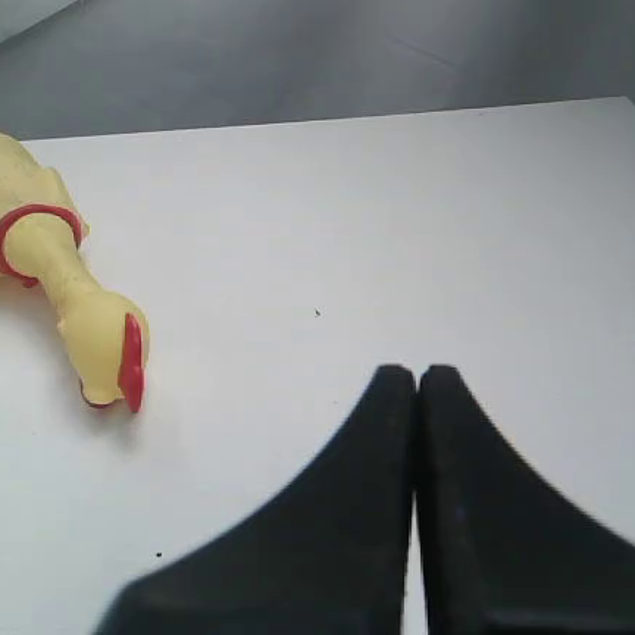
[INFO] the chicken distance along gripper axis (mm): 304
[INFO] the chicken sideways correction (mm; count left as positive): 226
